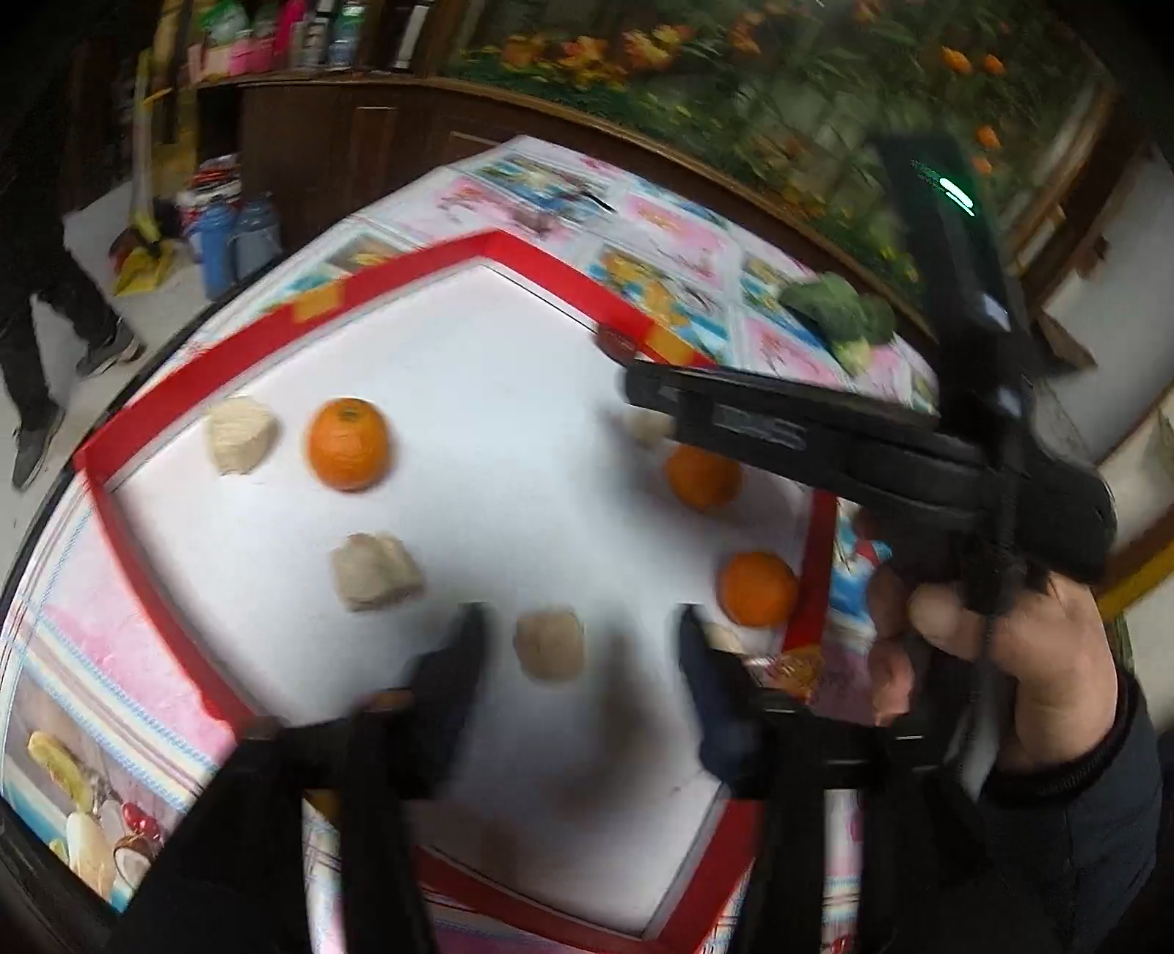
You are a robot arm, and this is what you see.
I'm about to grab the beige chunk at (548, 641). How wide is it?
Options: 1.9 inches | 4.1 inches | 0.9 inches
0.9 inches
